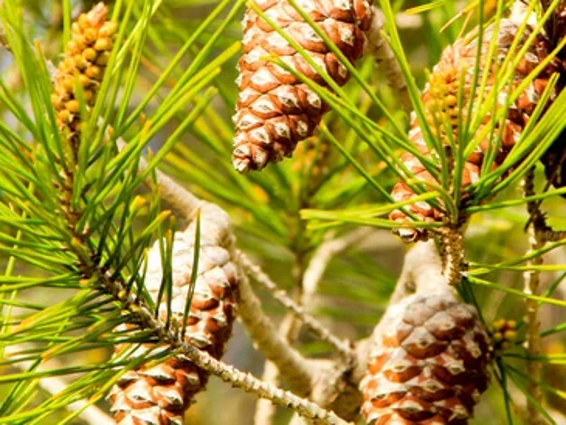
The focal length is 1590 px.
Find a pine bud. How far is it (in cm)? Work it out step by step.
Location: (82, 67)
Opposite edges: (64, 134), (101, 3)
Span in the image = √((101 - 64)² + (134 - 3)²) = 136 px
Real span ≈ 4.0 cm
Depth = focal length · real span / span in the image = 1590 · 4.0 / 136 = 46.8 cm
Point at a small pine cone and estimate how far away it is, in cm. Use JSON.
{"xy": [264, 48], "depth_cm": 50.1}
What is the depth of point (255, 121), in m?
0.488
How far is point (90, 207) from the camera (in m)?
0.450
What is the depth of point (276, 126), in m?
0.488
